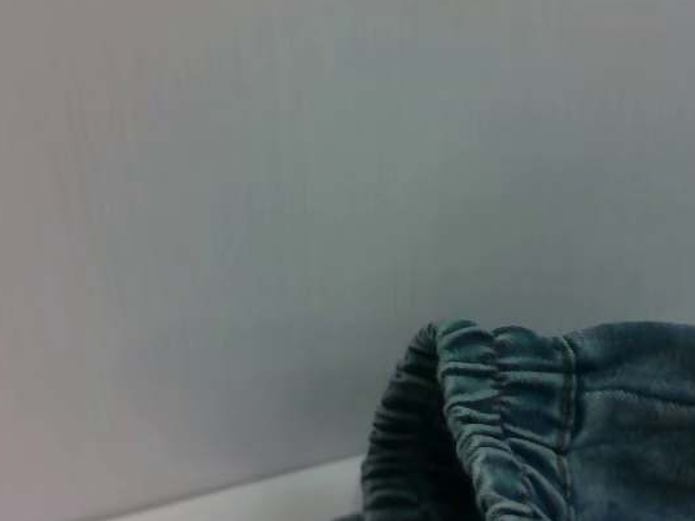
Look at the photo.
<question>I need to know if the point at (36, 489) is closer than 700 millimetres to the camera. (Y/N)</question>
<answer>Y</answer>
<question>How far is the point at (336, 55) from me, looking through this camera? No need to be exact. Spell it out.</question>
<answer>two hundred twenty-nine millimetres</answer>
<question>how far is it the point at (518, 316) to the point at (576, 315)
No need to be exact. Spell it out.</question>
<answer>twenty-eight millimetres</answer>
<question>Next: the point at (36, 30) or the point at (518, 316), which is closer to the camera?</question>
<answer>the point at (36, 30)</answer>
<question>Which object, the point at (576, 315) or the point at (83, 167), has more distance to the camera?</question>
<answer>the point at (576, 315)</answer>
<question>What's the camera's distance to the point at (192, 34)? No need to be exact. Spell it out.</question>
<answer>two hundred thirteen millimetres</answer>
